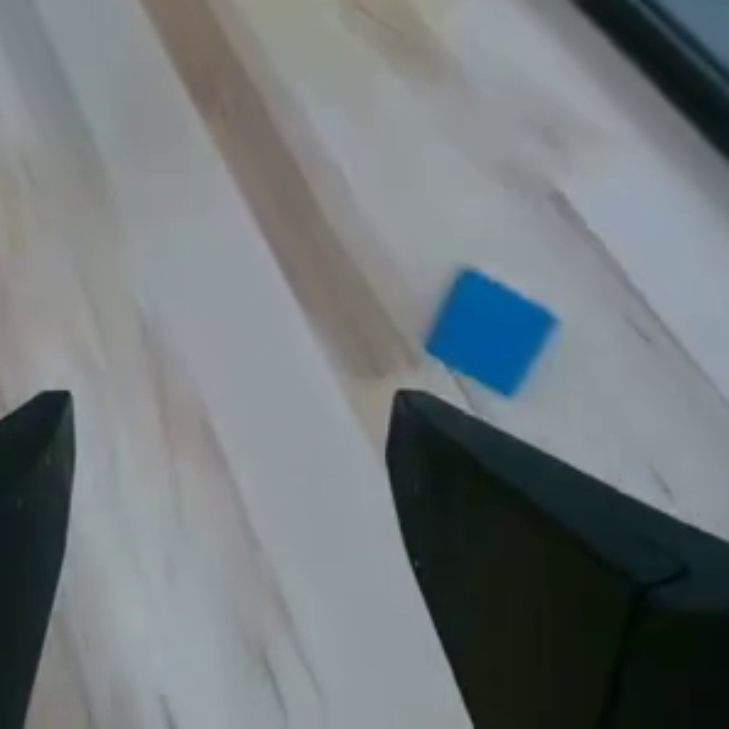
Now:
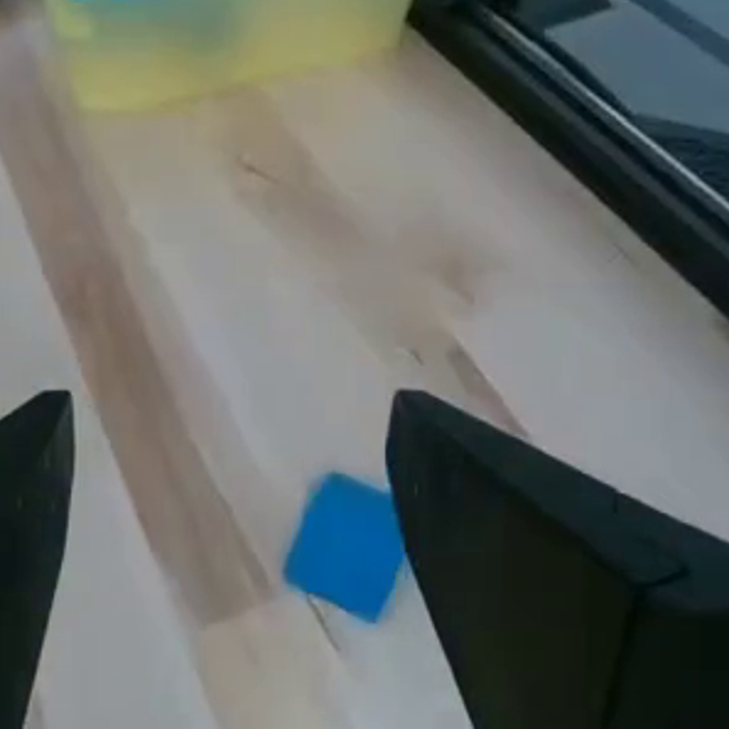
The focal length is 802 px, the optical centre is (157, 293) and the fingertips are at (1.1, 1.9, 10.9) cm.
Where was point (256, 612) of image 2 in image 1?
[403, 374]
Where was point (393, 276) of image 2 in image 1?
[500, 126]
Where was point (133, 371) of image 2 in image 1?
[268, 159]
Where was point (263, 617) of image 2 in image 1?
[411, 379]
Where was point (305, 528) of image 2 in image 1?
[445, 312]
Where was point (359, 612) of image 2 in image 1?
[495, 387]
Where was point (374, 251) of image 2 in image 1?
[481, 103]
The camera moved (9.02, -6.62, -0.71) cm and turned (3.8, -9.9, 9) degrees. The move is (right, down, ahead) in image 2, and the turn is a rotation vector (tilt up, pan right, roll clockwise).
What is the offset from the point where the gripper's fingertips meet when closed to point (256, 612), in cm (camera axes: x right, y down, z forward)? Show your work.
In image 1: (403, 374)
Lens distortion: small
Corrected for the turn = (403, 374) rotated by (-3.8, 9.9, -9) degrees = (582, 382)
Parallax in x = 582 − 256 = 326 px
Pixels from centre = 582 − 157 = 425 px
Depth = (focal length × move right − pixels from centre × move ahead) / parallax = (802 × 9.02 − 425 × (-0.71)) / 326 = (7234.04 − (-301.75)) / 326 = 7535.79 / 326 = 23.1 cm
Right of the camera = (x − centre x) × depth / focal length = (256 − 157) × 23.1 / 802 = 2.9 cm
Down from the camera = (y − centre y) × depth / focal length = (612 − 293) × 23.1 / 802 = 9.2 cm
Offset = (right, down, depth) − fingertips = (2.9, 9.2, 23.1) − (1.1, 1.9, 10.9) = (1.8, 7.3, 12.2) cm
If I closed now, would that point be between the fingertips? no
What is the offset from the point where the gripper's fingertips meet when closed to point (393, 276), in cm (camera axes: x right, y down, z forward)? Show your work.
In image 1: (500, 126)
Lens distortion: small
Corrected for the turn = (500, 126) rotated by (-3.8, 9.9, -9) degrees = (642, 101)
Parallax in x = 642 − 393 = 249 px
Pixels from centre = 642 − 157 = 485 px
Depth = (focal length × move right − pixels from centre × move ahead) / parallax = (802 × 9.02 − 485 × (-0.71)) / 249 = (7234.04 − (-344.35)) / 249 = 7578.39 / 249 = 30.4 cm
Right of the camera = (x − centre x) × depth / focal length = (393 − 157) × 30.4 / 802 = 8.9 cm
Down from the camera = (y − centre y) × depth / focal length = (276 − 293) × 30.4 / 802 = -0.6 cm
Offset = (right, down, depth) − fingertips = (8.9, -0.6, 30.4) − (1.1, 1.9, 10.9) = (7.8, -2.5, 19.5) cm
If I closed now, would that point be between the fingertips? no
